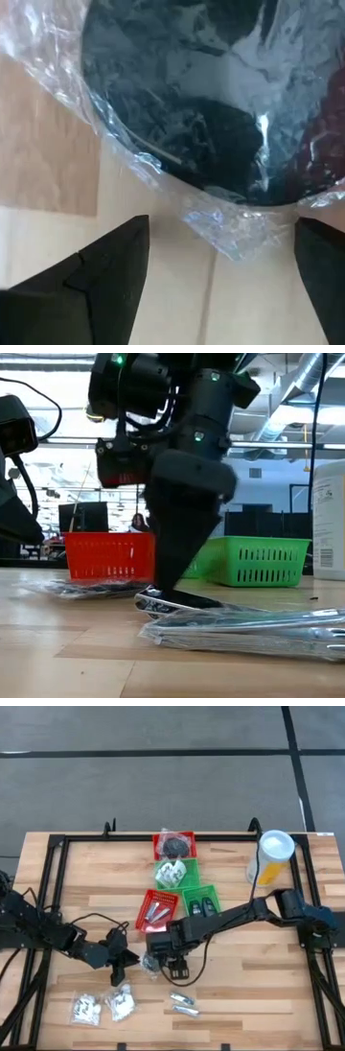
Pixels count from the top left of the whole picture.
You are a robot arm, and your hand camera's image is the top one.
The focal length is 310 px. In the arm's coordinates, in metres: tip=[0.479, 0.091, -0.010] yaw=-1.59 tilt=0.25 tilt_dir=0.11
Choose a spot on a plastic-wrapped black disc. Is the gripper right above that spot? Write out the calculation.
Plastic-wrapped black disc: at (239, 92)
Where the gripper would land: (223, 227)
Offset right in the picture ≈ 0.004 m
Offset up in the picture ≈ 0.045 m
Picture right, in the arm's axes = (cos(yaw), sin(yaw)) = (cos(-1.59), sin(-1.59)) = (-0.019, -1.000)
Picture up, in the arm's axes = (-sin(yaw), cos(yaw)) = (1.000, -0.019)
Move = offset right × picture right + offset up × picture up = 0.004 × (-0.019, -1.000) + 0.045 × (1.000, -0.019) = (0.045, -0.005) m
Target = tip + move = (0.479, 0.091) + (0.045, -0.005) = (0.524, 0.086) m
Distance to move = √(0.045² + (-0.005)²) = 0.045 m
Lined up (within 0.02 m)? 0.045 ≥ 0.02, so no
